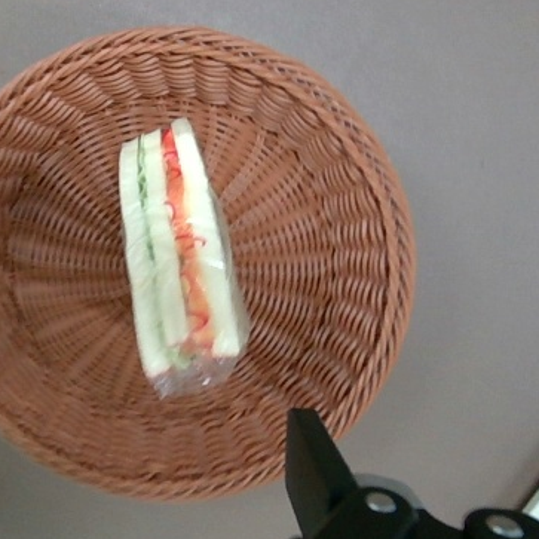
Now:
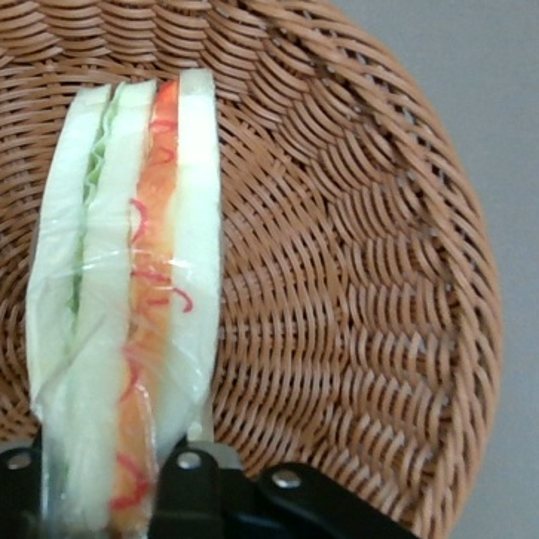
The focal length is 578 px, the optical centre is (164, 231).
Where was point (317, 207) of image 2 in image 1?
[289, 156]
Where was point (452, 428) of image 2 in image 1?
[390, 270]
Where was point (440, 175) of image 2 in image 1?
[348, 126]
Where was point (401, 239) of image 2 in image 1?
[339, 167]
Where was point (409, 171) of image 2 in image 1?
[329, 127]
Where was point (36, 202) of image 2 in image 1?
[118, 197]
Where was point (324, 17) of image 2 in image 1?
[260, 53]
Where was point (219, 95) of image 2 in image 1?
[212, 105]
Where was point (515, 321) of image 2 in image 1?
[443, 198]
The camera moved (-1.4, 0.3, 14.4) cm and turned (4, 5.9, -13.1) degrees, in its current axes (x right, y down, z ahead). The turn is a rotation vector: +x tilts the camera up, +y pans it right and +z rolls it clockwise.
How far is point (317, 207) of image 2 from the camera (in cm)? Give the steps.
Match in image 1: (289, 156)
Lens distortion: small
With the camera's turn undone = (289, 156) rotated by (-4, -5.9, 13.1) degrees = (237, 220)
Disparity in x = 237 - 317 = -80 px
Pixels from centre = 237 - 164 = 73 px
Depth = (focal length · move right - pixels from centre · move ahead) / disparity = (578 · (-1.4) - 73 · 14.4) / (-80) = (-809.2 - 1051.2) / (-80) = -1860.4 / (-80) = 23.3 cm
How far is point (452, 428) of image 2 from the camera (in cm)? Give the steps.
Match in image 1: (390, 270)
Lens distortion: small
With the camera's turn undone = (390, 270) rotated by (-4, -5.9, 13.1) degrees = (307, 351)
Disparity in x = 307 - 452 = -145 px
Pixels from centre = 307 - 164 = 143 px
Depth = (focal length · move right - pixels from centre · move ahead) / disparity = (578 · (-1.4) - 143 · 14.4) / (-145) = (-809.2 - 2059.2) / (-145) = -2868.4 / (-145) = 19.8 cm
